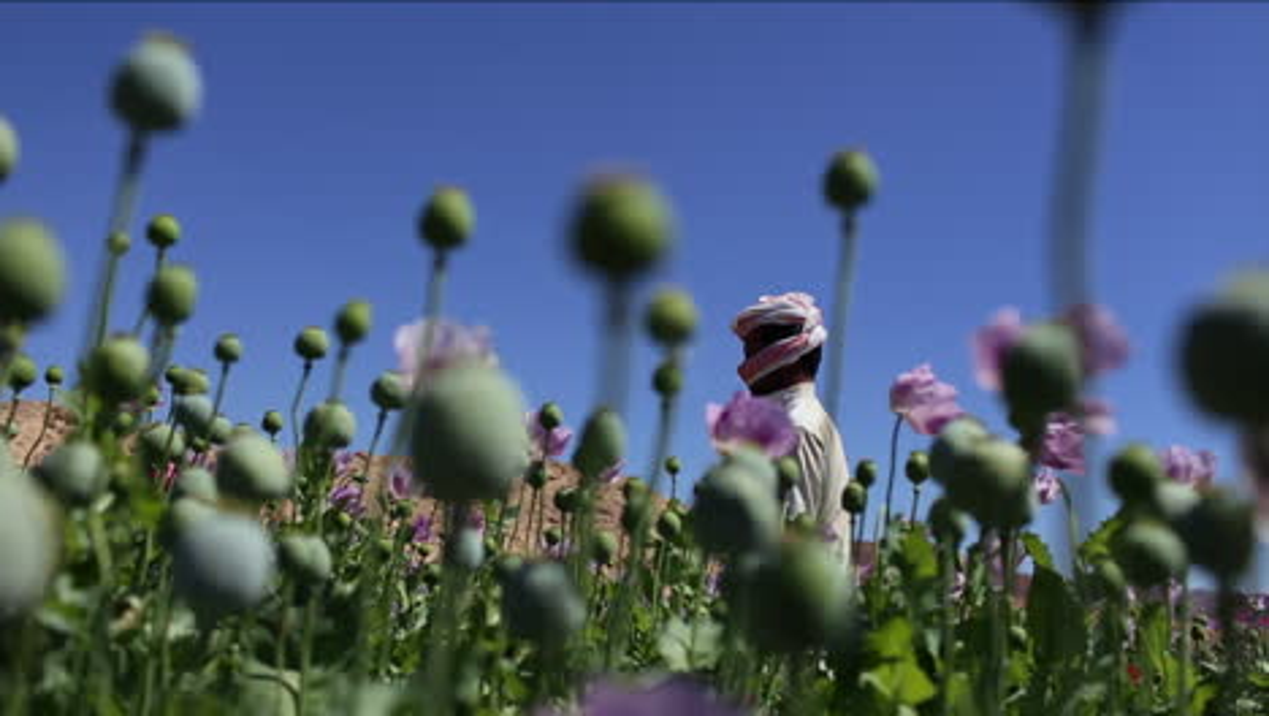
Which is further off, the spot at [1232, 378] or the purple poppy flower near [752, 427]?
The purple poppy flower near [752, 427].
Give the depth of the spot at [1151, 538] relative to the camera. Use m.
Approximately 1.772 metres.
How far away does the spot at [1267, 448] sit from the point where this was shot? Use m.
Approximately 1.423 metres.
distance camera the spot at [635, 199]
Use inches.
Approximately 56.1 inches.
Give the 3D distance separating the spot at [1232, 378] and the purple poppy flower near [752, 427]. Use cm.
Approximately 56.5 centimetres.
